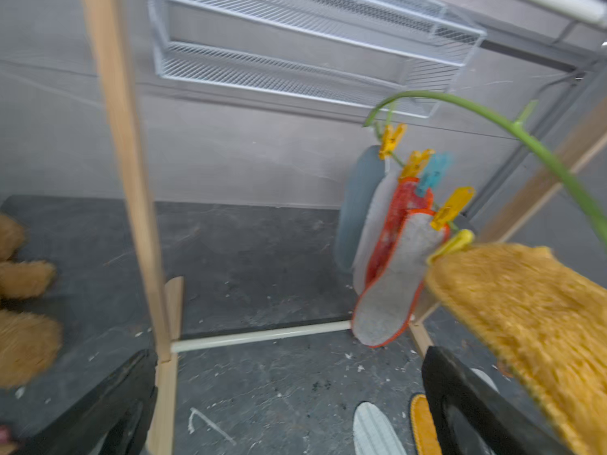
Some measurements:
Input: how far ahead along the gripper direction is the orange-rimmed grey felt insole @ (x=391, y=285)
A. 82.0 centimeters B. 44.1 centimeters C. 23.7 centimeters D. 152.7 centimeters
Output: C.
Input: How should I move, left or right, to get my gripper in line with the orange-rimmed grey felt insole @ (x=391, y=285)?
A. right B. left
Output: A.
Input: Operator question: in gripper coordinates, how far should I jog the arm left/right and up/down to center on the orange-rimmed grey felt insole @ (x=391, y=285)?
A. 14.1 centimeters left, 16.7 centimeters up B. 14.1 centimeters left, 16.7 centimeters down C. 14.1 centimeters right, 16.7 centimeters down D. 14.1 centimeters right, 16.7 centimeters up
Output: C.
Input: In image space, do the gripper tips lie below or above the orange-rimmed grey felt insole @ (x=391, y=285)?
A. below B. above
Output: A.
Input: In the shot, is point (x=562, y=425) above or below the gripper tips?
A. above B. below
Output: B.
